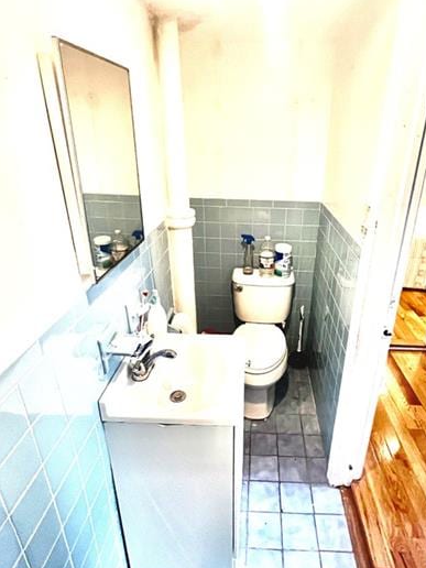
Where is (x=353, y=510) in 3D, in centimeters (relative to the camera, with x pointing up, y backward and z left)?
(-101, -147, -64)

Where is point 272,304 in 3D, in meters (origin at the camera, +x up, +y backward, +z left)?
(-0.12, -2.03, -0.37)

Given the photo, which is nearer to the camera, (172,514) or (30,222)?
(30,222)

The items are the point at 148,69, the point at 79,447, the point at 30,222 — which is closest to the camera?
the point at 30,222

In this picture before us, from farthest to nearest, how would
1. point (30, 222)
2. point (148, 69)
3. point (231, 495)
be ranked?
point (148, 69) > point (231, 495) > point (30, 222)

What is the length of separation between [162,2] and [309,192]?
115cm

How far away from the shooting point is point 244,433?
190 centimetres

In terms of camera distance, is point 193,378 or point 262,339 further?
point 262,339

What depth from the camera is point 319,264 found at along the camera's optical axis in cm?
197

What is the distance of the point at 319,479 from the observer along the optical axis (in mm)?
1615

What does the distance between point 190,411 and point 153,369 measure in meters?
0.27

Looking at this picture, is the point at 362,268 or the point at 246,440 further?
the point at 246,440

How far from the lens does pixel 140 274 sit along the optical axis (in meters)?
1.33

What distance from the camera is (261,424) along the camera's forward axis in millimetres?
1945

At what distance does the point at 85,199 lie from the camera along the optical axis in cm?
89

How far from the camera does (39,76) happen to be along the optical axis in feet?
2.32

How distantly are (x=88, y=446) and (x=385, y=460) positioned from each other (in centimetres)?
147

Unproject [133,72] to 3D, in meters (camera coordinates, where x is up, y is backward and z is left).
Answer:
(0.75, -1.22, 0.27)

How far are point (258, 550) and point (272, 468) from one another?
14.6 inches

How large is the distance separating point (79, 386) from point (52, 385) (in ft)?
0.41

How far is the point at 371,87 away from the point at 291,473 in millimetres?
1739

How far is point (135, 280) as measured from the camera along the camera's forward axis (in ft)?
4.22

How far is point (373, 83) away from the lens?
3.74ft
